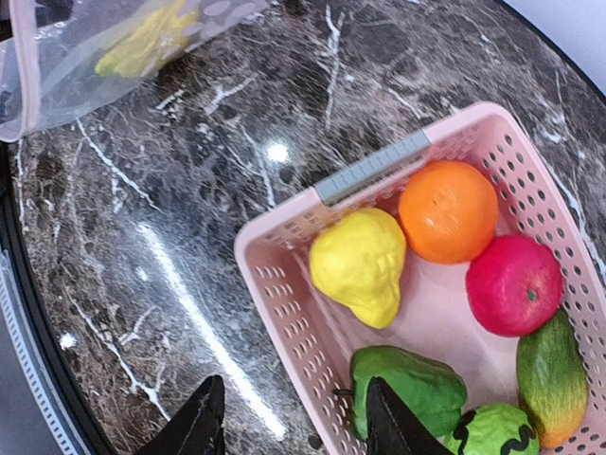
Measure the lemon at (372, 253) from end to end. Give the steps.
True size ≈ 6.8 cm
Endpoints: (338, 301), (396, 222)
Size in the image = sqrt((396 - 338)^2 + (301 - 222)^2) = 98 px
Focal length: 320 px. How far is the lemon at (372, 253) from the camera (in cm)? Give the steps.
Depth = focal length * true size / size in the image = 320 * 6.8 / 98 = 22.2 cm
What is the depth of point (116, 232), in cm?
33.3
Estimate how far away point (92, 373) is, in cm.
31.6
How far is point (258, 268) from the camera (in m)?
0.218
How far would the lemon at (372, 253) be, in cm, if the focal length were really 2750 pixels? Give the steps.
Depth = focal length * true size / size in the image = 2750 * 6.8 / 98 = 190.8 cm
